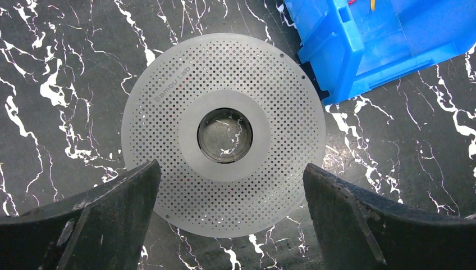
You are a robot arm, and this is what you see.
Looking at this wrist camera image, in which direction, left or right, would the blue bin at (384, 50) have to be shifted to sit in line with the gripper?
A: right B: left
B

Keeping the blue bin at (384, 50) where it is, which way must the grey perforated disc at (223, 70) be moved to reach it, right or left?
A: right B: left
A

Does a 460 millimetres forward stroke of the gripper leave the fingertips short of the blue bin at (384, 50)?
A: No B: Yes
A

